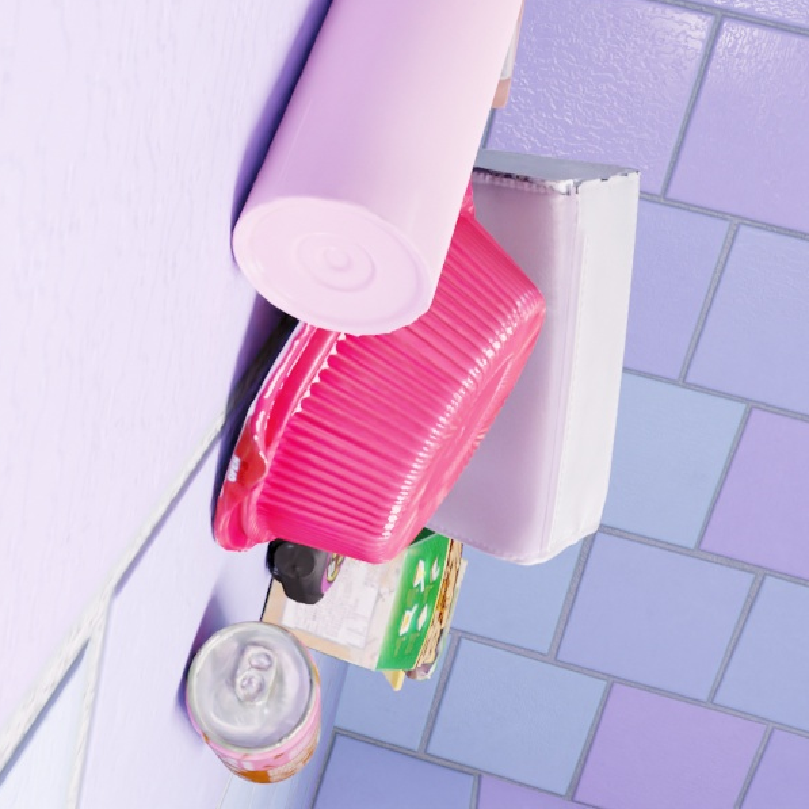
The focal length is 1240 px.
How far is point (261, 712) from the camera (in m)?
0.554
